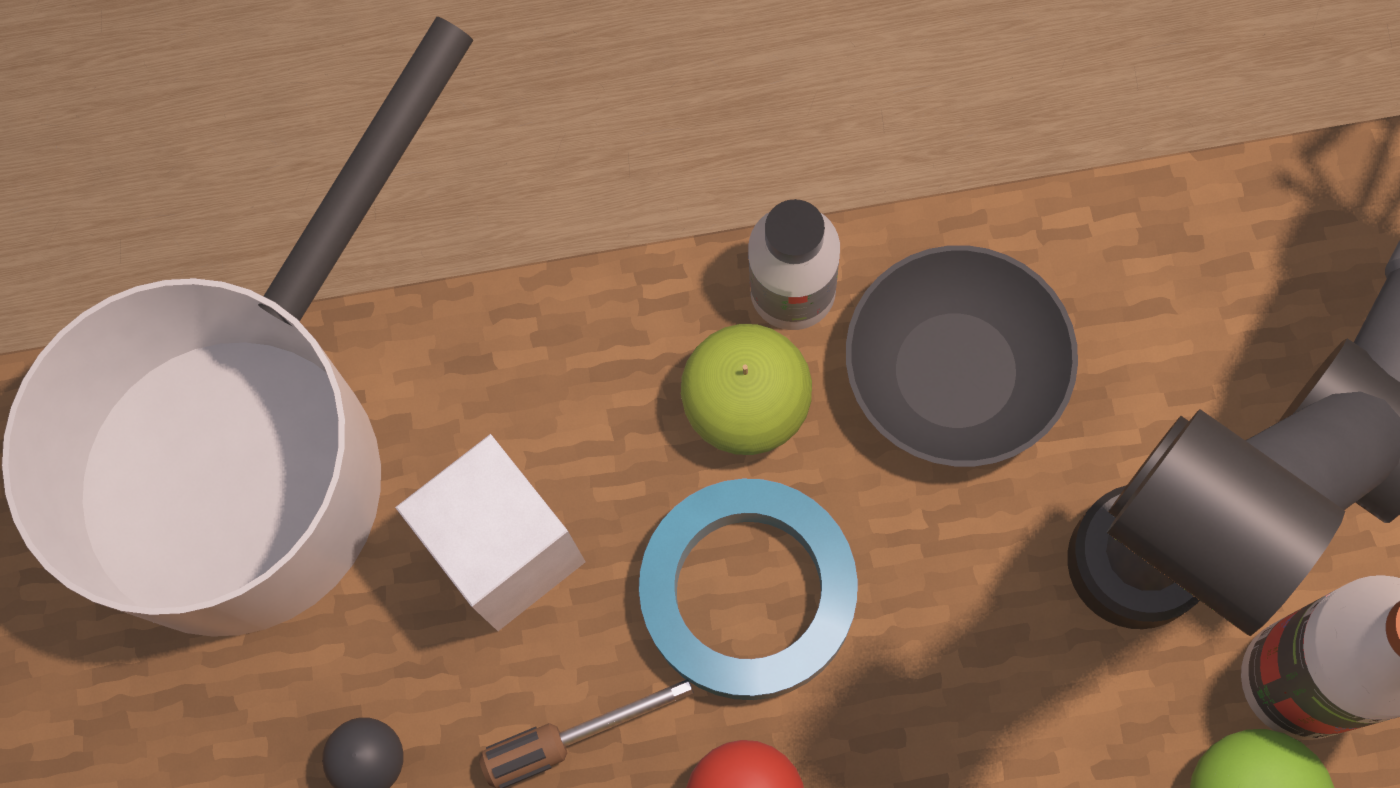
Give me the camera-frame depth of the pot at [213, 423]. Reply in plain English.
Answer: Looks like 97.3 centimeters.
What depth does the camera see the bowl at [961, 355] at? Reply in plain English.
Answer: Close to 96.6 centimeters.
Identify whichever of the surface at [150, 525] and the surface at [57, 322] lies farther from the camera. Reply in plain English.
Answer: That would be the surface at [57, 322].
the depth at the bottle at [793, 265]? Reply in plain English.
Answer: That's 90.2 centimeters.
